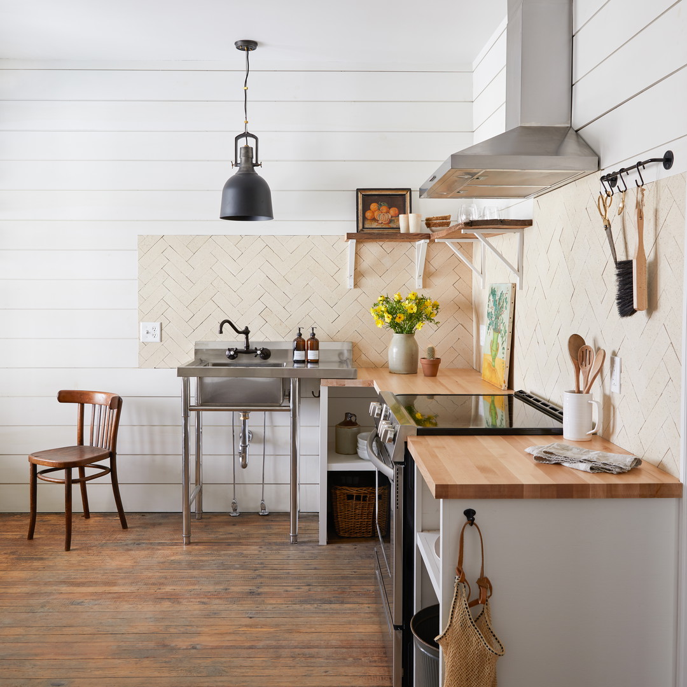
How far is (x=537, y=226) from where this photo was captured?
2674 millimetres

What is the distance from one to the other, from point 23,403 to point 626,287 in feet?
10.8

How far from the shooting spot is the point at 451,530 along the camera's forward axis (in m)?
1.54

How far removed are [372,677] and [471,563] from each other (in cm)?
93

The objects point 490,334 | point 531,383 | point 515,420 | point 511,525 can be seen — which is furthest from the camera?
point 490,334

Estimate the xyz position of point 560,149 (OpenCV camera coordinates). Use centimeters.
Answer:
(69, -62, 209)

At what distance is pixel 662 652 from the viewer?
157 cm

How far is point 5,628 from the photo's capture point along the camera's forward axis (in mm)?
2516

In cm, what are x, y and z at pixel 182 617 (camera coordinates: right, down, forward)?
(-63, 108, 260)

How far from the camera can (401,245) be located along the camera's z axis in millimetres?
3744

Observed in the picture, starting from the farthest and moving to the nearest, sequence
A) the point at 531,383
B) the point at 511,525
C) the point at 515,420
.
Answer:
the point at 531,383, the point at 515,420, the point at 511,525

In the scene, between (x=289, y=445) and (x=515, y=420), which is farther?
(x=289, y=445)

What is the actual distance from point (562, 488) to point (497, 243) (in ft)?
6.52

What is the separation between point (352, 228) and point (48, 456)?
201cm

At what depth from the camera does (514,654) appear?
5.07ft

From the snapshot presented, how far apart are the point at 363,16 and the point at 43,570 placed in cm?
297

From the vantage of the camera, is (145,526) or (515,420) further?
(145,526)

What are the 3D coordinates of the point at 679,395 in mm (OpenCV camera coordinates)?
(811, 127, 1588)

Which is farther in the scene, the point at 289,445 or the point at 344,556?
the point at 289,445

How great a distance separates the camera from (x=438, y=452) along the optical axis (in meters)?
1.84

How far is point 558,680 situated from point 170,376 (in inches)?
107

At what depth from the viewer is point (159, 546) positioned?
331cm

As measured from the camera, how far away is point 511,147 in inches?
82.4
